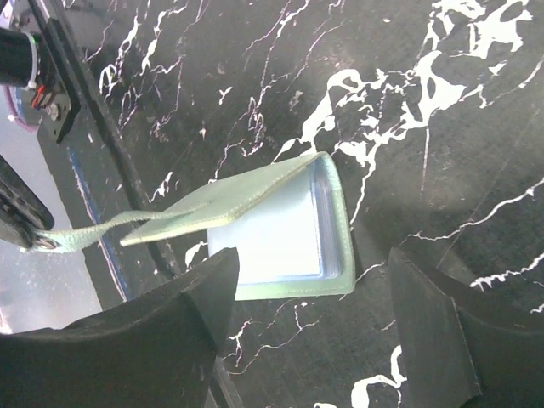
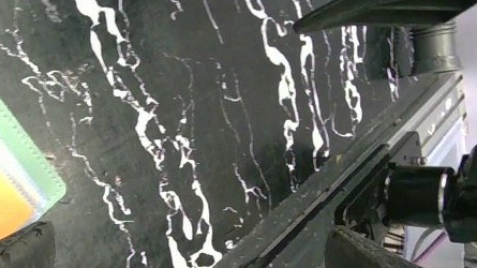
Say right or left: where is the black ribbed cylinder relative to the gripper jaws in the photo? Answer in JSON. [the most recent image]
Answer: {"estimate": "right"}
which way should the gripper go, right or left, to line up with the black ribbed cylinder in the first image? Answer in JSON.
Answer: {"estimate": "left"}
